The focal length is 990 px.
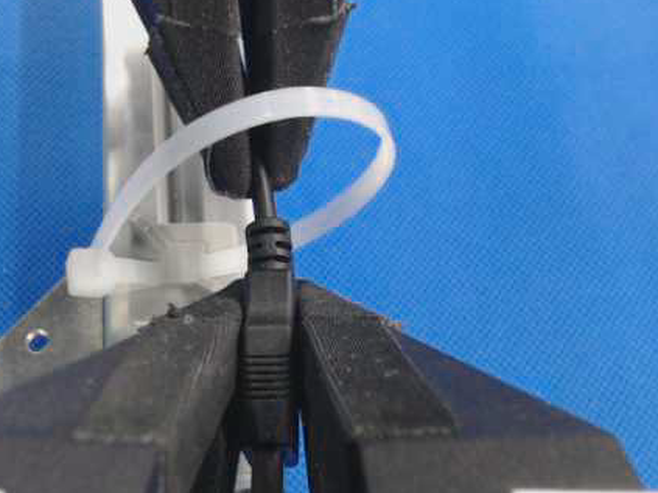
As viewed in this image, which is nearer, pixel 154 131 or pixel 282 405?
pixel 282 405

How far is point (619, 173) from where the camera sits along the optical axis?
0.233 meters

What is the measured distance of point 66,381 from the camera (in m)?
0.092

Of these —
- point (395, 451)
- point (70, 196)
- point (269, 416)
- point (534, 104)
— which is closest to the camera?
point (395, 451)

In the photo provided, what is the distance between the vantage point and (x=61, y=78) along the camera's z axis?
0.752 ft

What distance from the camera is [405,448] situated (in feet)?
0.245

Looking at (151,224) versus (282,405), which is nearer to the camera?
(282,405)

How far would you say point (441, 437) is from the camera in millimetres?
77

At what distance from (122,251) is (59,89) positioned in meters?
0.071

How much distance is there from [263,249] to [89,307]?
41 mm

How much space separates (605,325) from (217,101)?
0.110m

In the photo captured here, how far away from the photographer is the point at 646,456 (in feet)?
0.665

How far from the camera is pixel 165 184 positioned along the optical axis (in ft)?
0.622

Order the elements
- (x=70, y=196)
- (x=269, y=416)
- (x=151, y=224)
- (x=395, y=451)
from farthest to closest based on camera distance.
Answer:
(x=70, y=196), (x=151, y=224), (x=269, y=416), (x=395, y=451)

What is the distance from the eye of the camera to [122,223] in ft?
0.515

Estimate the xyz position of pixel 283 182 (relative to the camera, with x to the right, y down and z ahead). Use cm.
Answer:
(-0.7, -1.0, 15.6)

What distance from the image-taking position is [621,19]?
0.253 m

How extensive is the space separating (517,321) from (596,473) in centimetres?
14.3

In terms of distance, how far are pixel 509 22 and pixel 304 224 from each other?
0.103 m

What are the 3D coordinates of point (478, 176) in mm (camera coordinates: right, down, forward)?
(34, -16, 228)

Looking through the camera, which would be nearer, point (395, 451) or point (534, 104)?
point (395, 451)

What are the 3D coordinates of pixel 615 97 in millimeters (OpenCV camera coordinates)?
(68, -36, 242)

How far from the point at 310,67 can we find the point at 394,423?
0.078 m
